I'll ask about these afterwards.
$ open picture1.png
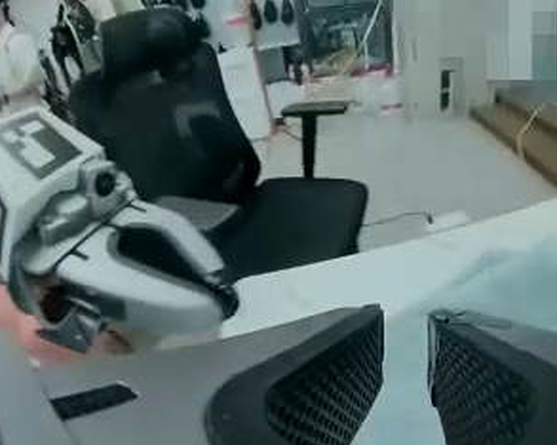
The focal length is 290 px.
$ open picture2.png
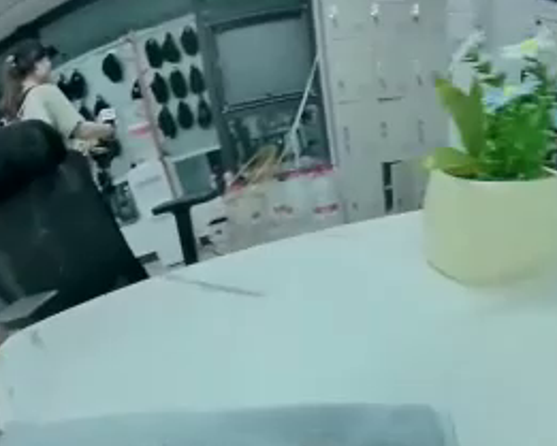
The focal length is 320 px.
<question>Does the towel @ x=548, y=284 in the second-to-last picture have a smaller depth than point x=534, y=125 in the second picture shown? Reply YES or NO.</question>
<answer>NO</answer>
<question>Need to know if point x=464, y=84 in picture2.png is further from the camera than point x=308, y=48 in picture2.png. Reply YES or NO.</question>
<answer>NO</answer>
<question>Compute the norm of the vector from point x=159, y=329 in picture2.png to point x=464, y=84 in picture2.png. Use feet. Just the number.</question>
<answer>9.1</answer>
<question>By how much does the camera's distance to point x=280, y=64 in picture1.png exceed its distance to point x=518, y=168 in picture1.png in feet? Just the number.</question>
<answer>4.7</answer>
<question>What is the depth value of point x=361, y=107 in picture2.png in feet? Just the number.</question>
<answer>8.0</answer>
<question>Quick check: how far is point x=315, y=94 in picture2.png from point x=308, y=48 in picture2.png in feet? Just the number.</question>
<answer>1.4</answer>
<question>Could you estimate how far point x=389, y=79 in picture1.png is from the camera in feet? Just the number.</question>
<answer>6.9</answer>
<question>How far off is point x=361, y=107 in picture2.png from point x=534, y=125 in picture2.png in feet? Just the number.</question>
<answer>8.0</answer>
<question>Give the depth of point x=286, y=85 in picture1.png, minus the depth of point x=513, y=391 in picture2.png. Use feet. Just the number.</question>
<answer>8.7</answer>
